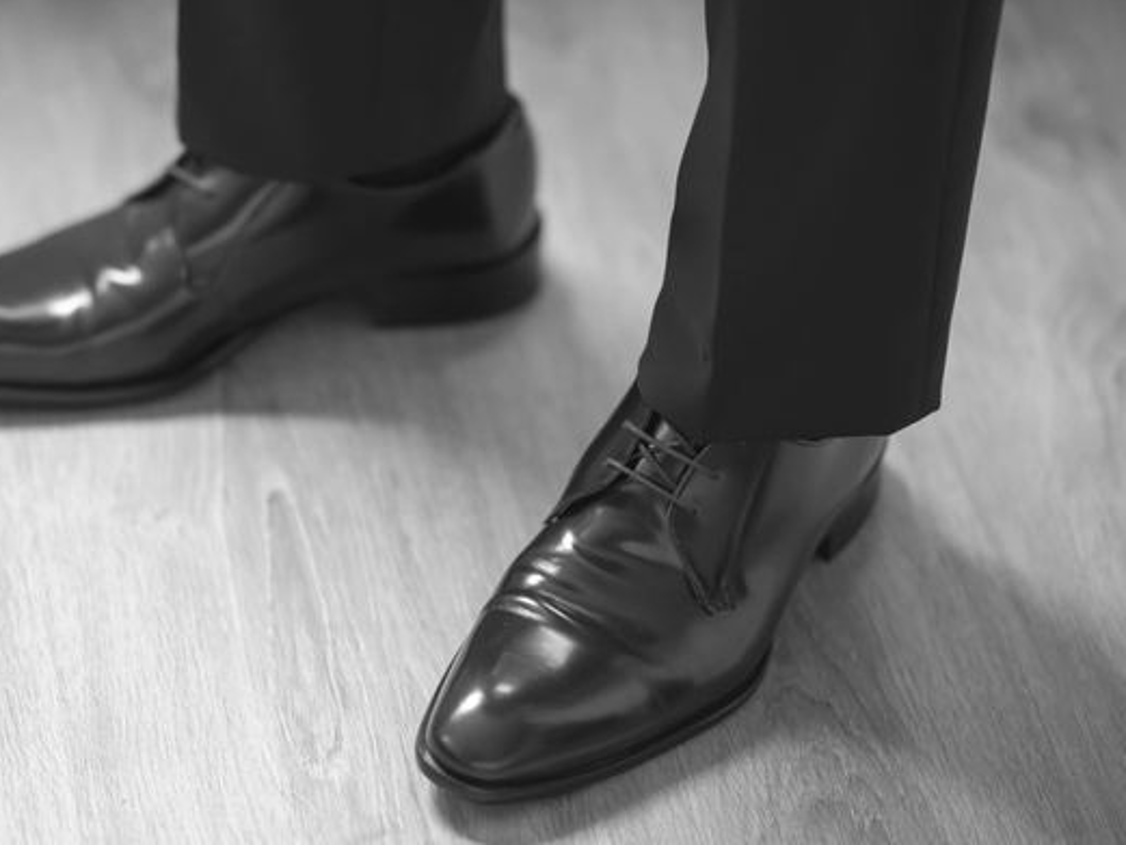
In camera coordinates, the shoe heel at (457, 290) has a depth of 1.27 metres.
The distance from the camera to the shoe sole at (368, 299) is 1.27 metres.
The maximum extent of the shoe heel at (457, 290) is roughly 0.08 metres.
